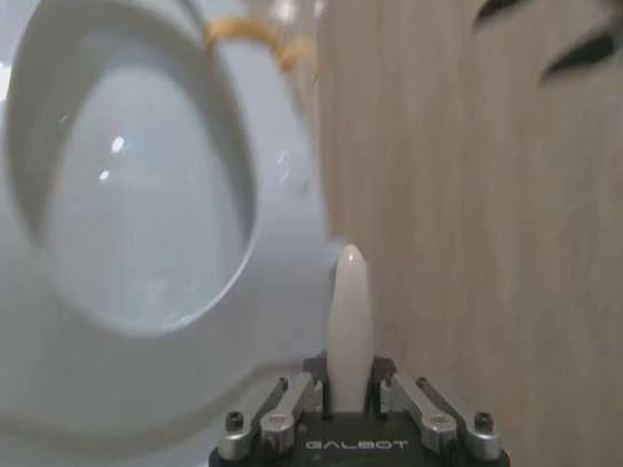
What's the straight distance from the white handle @ (349, 310) over to the lid @ (135, 227)? Answer in a sentence.
The lid @ (135, 227) lies at a distance from the white handle @ (349, 310) of about 30.0 cm.
is the camera less than 28 cm away from the lid @ (135, 227)
Write 1 for yes and 0 for no.
0
Checking: how far is pixel (480, 68) from pixel (577, 108)? Answer in a sentence.
The distance of pixel (480, 68) from pixel (577, 108) is about 17.5 cm.
Please identify which of the white handle @ (349, 310) and pixel (572, 278) is nearest the camera. Answer in a sentence.
Between the white handle @ (349, 310) and pixel (572, 278), the lens is nearest to the white handle @ (349, 310).
Not the pixel distance, the real one: how far is pixel (235, 34) from pixel (572, 278)? Answer in a sentence.
Pixel (572, 278) lies at a distance from pixel (235, 34) of about 49.6 cm.
From where this photo was taken, how far away is pixel (514, 392)? Answer in a sentence.
The distance between the lens and pixel (514, 392) is 53.5 cm.
